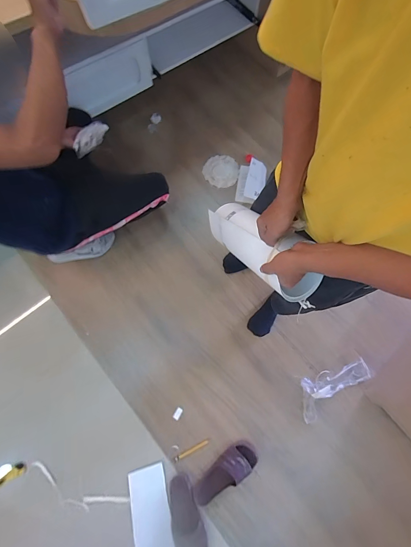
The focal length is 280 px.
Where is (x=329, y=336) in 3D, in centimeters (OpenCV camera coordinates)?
(54.9, 24.7, 126.1)

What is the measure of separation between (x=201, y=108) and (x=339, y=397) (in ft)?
4.955

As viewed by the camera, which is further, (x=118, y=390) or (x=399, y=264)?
(x=118, y=390)

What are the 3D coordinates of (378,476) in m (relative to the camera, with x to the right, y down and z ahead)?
(0.677, 0.740, 1.213)

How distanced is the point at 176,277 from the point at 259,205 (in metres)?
0.628

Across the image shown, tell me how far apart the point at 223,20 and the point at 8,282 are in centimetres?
149.5

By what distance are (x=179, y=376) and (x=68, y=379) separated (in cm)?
41.3

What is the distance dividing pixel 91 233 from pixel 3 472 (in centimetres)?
81.3

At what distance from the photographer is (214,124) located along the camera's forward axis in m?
1.459

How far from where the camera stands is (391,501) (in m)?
1.210

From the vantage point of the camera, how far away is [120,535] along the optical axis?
1.308 m

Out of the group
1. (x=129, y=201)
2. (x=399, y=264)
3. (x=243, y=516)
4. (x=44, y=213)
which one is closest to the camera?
(x=399, y=264)

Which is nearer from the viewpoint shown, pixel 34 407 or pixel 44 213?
pixel 44 213

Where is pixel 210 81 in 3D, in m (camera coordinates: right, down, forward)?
(0.026, -1.038, 1.321)

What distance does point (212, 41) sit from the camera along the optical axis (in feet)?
3.834

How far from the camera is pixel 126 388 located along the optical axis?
4.076ft

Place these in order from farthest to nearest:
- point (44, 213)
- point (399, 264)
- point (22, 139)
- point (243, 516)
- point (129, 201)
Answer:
point (243, 516), point (129, 201), point (44, 213), point (22, 139), point (399, 264)

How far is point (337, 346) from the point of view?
1258mm

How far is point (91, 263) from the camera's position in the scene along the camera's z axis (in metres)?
1.280

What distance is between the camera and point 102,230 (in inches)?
41.94

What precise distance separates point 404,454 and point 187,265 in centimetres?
116.7

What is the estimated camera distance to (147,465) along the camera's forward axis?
1.217 meters

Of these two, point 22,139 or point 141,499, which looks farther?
point 141,499
